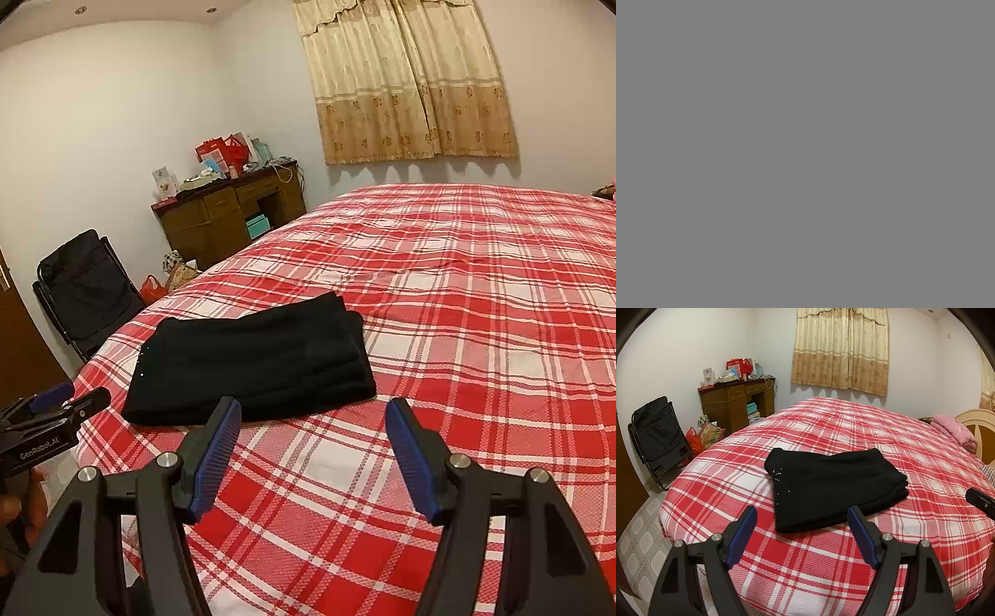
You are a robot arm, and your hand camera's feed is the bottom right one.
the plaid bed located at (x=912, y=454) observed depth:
44 centimeters
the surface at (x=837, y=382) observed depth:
186 centimeters
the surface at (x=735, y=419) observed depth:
158 centimeters
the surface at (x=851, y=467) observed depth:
28 centimeters
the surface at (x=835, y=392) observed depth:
203 centimeters
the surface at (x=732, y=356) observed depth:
163 centimeters
